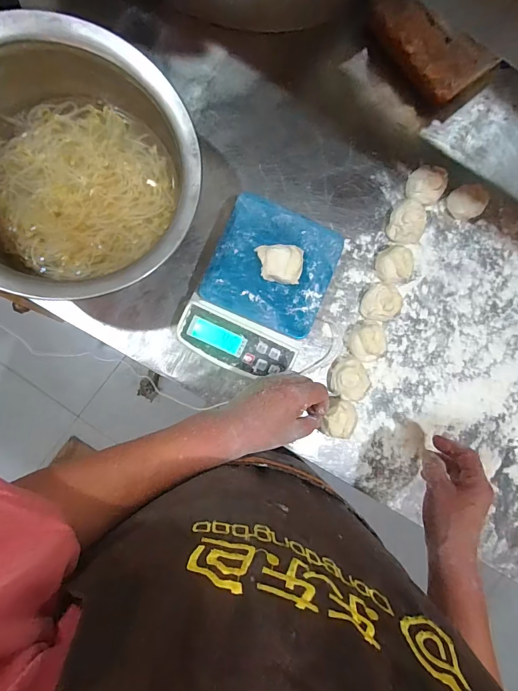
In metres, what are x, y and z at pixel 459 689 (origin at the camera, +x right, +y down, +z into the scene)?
(0.113, 0.193, 0.208)

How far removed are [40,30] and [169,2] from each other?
0.294 meters

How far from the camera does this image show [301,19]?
1.748 feet

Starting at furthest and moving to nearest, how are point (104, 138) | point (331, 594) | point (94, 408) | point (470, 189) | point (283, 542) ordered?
point (94, 408) > point (470, 189) > point (104, 138) > point (283, 542) > point (331, 594)

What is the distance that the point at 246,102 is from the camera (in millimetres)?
514

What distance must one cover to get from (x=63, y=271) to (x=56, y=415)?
898mm

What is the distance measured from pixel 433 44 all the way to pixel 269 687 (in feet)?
2.221

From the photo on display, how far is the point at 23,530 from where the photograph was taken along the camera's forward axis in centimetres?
22.9

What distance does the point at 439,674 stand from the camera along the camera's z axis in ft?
0.698

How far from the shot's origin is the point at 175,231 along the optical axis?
37.6 cm

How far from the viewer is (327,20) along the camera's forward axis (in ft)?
1.714

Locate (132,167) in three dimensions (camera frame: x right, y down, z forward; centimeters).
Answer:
(-14.8, -20.8, 43.4)

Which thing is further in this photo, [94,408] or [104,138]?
[94,408]

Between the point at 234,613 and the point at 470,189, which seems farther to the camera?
the point at 470,189

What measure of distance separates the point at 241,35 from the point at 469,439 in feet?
2.274

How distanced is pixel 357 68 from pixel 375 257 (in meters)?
0.281

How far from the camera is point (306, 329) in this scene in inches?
18.80

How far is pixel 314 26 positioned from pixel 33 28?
0.383m

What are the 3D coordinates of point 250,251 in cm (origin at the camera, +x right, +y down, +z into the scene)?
(-1.0, -11.9, 46.8)

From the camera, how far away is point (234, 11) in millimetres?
544

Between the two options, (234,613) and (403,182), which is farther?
(403,182)

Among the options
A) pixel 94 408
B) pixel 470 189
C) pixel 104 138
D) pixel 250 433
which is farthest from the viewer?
pixel 94 408

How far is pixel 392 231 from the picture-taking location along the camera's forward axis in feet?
1.733
